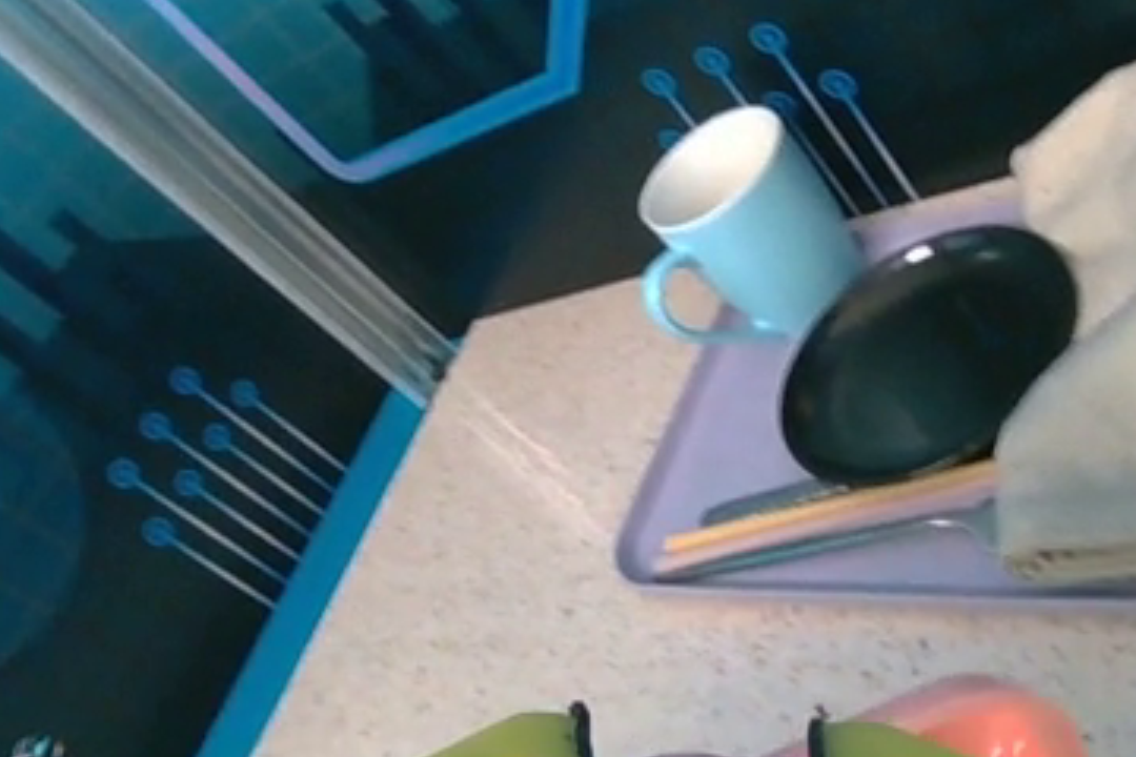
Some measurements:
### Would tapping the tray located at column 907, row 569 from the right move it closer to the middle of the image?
yes

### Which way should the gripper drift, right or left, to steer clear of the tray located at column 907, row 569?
left

